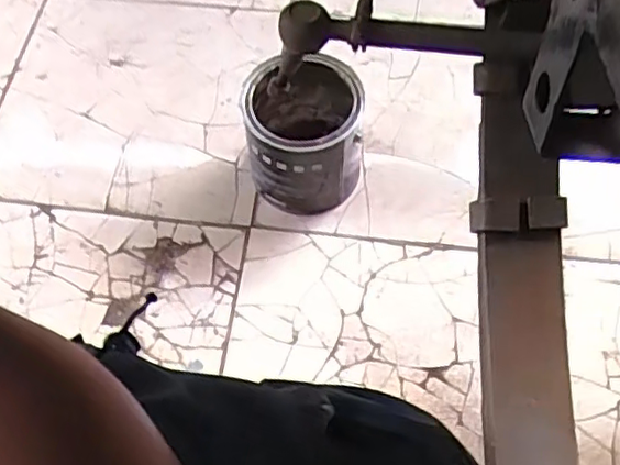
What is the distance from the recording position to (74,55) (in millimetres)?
965

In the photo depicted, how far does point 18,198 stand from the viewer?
894 millimetres

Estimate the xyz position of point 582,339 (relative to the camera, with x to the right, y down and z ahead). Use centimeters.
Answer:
(32.4, 12.7, 82.7)

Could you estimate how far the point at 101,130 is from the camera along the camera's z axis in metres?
0.93

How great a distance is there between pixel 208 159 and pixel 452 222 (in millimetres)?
329

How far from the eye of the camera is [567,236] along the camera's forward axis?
901mm

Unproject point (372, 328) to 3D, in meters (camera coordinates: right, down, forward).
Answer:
(0.076, 0.117, 0.845)

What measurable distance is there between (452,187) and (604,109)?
1.685 ft

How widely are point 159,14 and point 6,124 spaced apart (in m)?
0.26

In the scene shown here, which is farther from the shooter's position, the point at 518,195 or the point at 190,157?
the point at 190,157

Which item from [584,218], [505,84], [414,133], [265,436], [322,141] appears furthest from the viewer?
[414,133]

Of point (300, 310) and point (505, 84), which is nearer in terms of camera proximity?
point (505, 84)

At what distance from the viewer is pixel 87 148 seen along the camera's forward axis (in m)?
0.92

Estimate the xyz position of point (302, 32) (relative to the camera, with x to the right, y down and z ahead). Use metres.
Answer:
(-0.005, -0.149, 0.517)

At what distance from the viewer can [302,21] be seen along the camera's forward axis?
51.7 cm

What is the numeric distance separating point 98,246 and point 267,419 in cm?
61.3

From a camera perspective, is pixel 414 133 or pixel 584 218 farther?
pixel 414 133

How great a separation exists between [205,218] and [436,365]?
35.0 centimetres

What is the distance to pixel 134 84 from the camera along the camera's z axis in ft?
3.11

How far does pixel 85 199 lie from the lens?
896 millimetres

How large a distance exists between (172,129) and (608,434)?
65.8 centimetres

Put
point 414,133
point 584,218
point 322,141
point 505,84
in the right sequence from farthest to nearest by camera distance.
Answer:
point 414,133 > point 584,218 > point 322,141 > point 505,84

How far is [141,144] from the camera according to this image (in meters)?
0.94
